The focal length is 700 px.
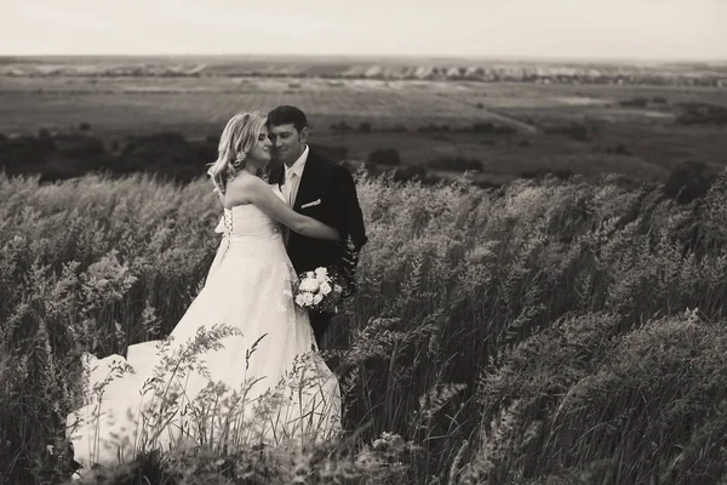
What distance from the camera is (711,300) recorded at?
5.38 m

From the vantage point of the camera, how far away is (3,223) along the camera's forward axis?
5.64m

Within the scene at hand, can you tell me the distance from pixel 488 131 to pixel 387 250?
18723mm

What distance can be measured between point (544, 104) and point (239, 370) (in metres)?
23.5

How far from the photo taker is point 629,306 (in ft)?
16.2

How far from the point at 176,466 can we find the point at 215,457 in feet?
0.45

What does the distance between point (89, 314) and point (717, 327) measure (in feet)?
12.2

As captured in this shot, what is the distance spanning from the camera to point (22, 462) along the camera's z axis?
302cm

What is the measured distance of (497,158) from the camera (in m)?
18.6

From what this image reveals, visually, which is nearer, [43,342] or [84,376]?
[84,376]

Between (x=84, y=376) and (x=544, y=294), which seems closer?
(x=84, y=376)

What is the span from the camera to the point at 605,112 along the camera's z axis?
2209cm

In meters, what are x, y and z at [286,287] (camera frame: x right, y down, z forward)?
(-0.45, 0.26, 4.08)

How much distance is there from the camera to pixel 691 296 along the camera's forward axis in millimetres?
5047

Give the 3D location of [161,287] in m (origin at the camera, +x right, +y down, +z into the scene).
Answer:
(-1.49, 0.34, 5.19)

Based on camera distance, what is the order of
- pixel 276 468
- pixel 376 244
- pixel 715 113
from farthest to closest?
1. pixel 715 113
2. pixel 376 244
3. pixel 276 468

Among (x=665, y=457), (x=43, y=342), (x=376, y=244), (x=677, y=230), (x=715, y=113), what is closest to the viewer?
(x=665, y=457)

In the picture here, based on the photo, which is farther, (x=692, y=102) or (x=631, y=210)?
(x=692, y=102)

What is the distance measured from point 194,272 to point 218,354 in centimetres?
186

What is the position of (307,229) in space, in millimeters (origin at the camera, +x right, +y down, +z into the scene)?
(-316, -71, 3926)

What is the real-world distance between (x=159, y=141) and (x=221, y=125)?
3250 millimetres

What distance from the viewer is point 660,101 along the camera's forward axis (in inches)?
842

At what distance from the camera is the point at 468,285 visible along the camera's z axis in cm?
434
